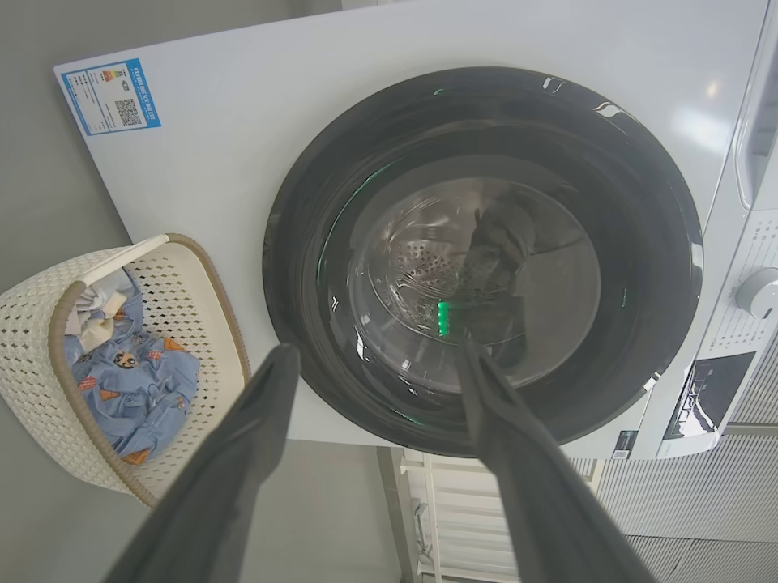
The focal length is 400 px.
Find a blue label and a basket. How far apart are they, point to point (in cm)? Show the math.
Blue label: at (109, 90), depth ≈ 42.3 cm
Basket: at (19, 333), depth ≈ 33.6 cm
Gap in the image plane ≈ 25.3 cm
Depth gap = 42.3 - 33.6 = 8.7 cm
Straight-line distance = √(gap in the image plane² + depth gap²) = √(25.3² + 8.7²) = 26.8 cm
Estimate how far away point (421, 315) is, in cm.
54.4
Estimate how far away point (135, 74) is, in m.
0.41
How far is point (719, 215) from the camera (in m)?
0.38
